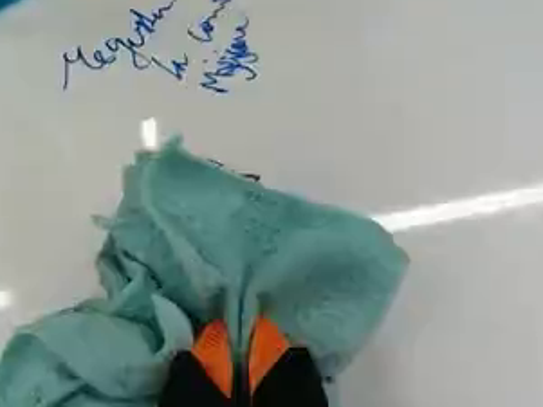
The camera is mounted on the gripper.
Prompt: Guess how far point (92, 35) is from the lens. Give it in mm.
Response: 330 millimetres

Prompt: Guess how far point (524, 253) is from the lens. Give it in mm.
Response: 244 millimetres

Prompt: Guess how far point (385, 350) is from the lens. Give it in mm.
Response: 213 millimetres

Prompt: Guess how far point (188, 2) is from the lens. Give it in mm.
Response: 349 millimetres

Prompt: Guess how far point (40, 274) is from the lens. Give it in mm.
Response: 228 millimetres

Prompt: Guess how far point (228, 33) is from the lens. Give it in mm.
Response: 332 millimetres

